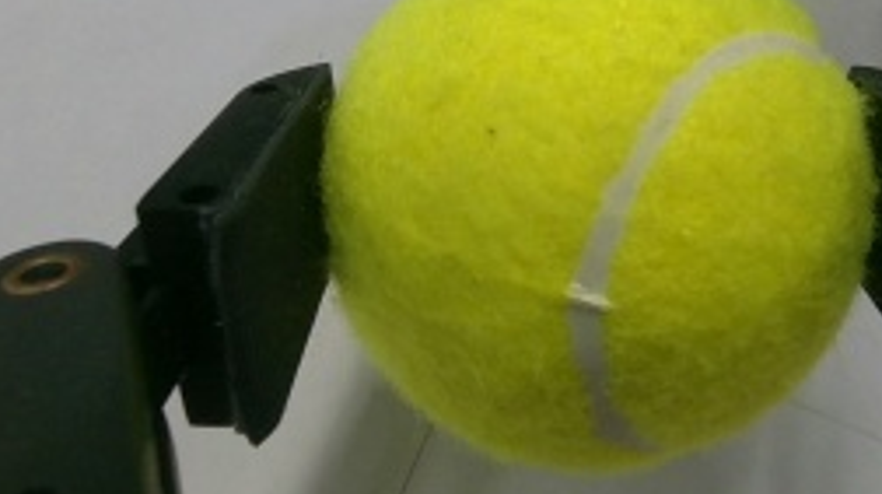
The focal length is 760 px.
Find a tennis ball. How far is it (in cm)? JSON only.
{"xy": [596, 162], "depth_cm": 6.8}
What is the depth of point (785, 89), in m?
0.075
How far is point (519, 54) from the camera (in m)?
0.072
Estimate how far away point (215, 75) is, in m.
0.159
